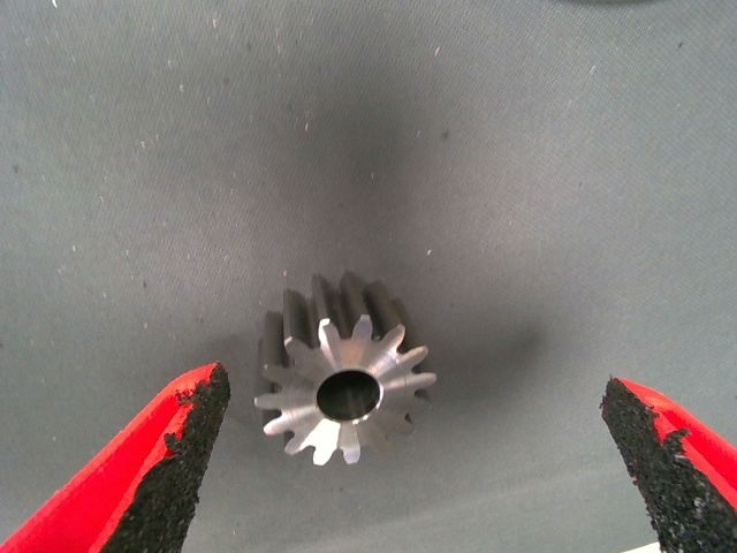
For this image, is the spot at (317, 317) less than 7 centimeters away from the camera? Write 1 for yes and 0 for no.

0

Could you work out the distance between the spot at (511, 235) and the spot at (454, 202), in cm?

2.0 centimeters

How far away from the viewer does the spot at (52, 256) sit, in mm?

100 millimeters

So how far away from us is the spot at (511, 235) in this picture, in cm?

12.2 centimeters

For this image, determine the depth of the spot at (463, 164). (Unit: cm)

11.1 centimeters

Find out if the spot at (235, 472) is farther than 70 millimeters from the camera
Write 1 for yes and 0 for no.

1

